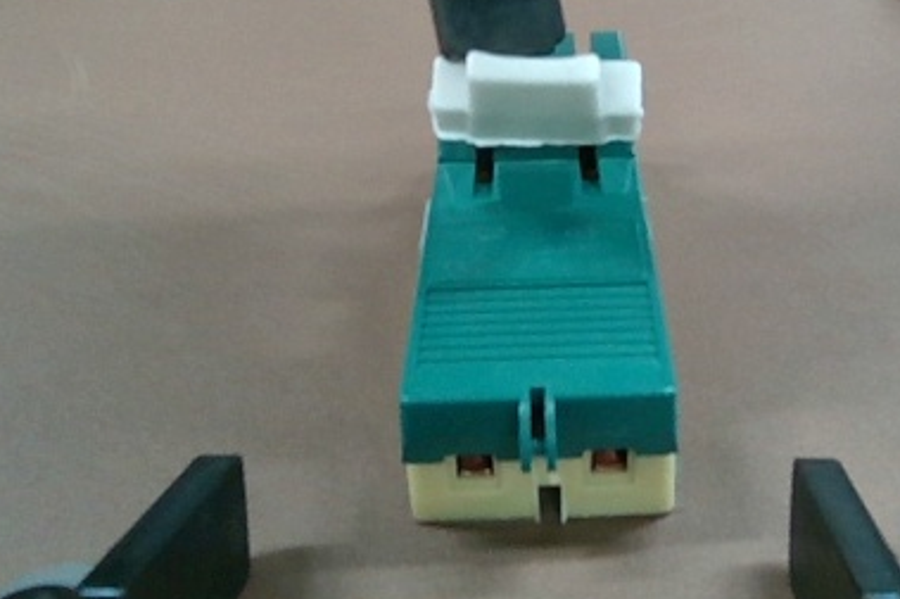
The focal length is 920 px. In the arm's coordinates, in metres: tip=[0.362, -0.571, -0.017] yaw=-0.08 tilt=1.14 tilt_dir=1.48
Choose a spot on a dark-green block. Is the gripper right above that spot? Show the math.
Dark-green block: at (533, 319)
Going straight down, the gripper lands at: (519, 513)
Error right in the image ~ 0.003 m
Error up in the image ~ 0.010 m
Image right, in the arm's axes = (cos(yaw), sin(yaw)) = (cos(-0.08), sin(-0.08)) = (0.997, -0.080)
Image up, in the arm's axes = (-sin(yaw), cos(yaw)) = (0.080, 0.997)
Move = error right * image right + error up * image up = 0.003 * (0.997, -0.080) + 0.010 * (0.080, 0.997) = (0.004, 0.010) m
New position = tip + move = (0.362, -0.571) + (0.004, 0.010) = (0.366, -0.561) m
Distance to move = sqrt(0.004**2 + 0.010**2) = 0.011 m
Lined up (within 0.02 m)? 0.011 < 0.02, so yes
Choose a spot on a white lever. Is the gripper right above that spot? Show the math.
White lever: at (533, 93)
Going straight down, the gripper lands at: (519, 513)
Error right in the image ~ 0.003 m
Error up in the image ~ 0.056 m
Image right, in the arm's axes = (cos(yaw), sin(yaw)) = (cos(-0.08), sin(-0.08)) = (0.997, -0.080)
Image up, in the arm's axes = (-sin(yaw), cos(yaw)) = (0.080, 0.997)
Move = error right * image right + error up * image up = 0.003 * (0.997, -0.080) + 0.056 * (0.080, 0.997) = (0.007, 0.056) m
New position = tip + move = (0.362, -0.571) + (0.007, 0.056) = (0.369, -0.515) m
Distance to move = sqrt(0.007**2 + 0.056**2) = 0.056 m
Lined up (within 0.02 m)? 0.056 >= 0.02, so no
